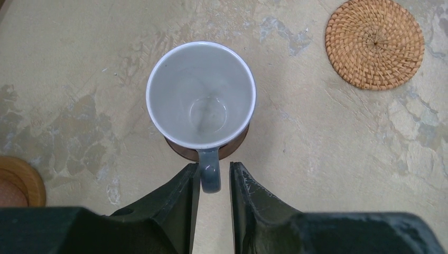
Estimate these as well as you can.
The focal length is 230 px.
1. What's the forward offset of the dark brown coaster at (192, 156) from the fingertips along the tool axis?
approx. 1.9 inches
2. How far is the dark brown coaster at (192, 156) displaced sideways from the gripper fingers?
left 1.1 inches
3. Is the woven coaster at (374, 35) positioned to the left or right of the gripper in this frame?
right
